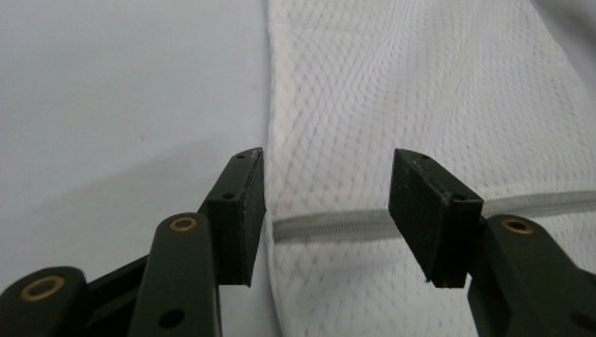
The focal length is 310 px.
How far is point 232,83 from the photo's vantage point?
0.518 feet

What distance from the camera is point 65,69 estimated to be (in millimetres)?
132

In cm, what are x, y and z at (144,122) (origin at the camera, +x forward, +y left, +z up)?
(13.6, 6.9, 2.1)

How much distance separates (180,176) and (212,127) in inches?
1.13

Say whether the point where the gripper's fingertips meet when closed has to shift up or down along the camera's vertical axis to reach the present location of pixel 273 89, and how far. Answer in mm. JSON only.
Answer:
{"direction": "up", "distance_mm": 50}

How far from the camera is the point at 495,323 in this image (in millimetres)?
63

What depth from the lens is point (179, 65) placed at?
0.152 m

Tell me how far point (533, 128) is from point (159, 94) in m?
0.260

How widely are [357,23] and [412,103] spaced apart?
66 mm

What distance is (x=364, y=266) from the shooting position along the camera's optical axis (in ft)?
0.445

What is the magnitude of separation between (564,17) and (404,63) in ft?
0.845

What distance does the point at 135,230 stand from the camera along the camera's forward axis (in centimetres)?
12.0

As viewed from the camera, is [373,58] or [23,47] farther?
[373,58]

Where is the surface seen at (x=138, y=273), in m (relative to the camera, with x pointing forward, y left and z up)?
(0.068, 0.036, -0.023)

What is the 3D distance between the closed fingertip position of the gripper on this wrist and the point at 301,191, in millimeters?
24

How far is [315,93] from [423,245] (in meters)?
0.111

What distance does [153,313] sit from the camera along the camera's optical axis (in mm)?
48

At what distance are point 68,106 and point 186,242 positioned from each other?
106 millimetres

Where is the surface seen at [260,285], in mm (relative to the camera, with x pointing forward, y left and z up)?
(114, 14, -44)

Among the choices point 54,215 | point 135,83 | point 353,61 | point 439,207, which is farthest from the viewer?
point 353,61

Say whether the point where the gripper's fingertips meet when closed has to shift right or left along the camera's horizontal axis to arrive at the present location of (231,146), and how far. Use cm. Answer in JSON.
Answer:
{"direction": "left", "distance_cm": 4.1}

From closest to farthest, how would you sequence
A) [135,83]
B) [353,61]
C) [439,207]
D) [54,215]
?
[439,207], [54,215], [135,83], [353,61]

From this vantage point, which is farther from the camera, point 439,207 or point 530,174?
point 530,174

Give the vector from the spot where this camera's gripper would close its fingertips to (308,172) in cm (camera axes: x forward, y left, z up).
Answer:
(3.1, 0.5, 0.6)

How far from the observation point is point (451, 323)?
0.145 metres

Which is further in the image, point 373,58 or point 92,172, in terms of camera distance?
point 373,58

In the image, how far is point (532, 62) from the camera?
26.6cm
